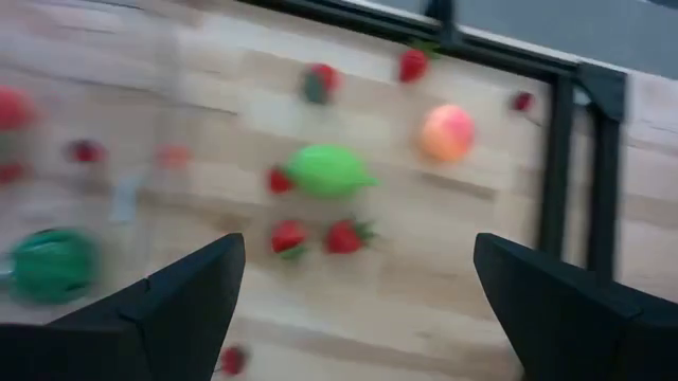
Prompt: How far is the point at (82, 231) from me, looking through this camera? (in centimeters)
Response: 32.4 cm

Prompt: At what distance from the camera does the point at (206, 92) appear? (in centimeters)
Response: 36.1 cm

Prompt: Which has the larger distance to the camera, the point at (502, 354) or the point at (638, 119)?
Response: the point at (638, 119)

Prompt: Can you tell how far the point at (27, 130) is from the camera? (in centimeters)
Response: 33.7 cm

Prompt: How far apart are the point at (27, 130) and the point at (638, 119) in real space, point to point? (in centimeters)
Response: 65.4 cm

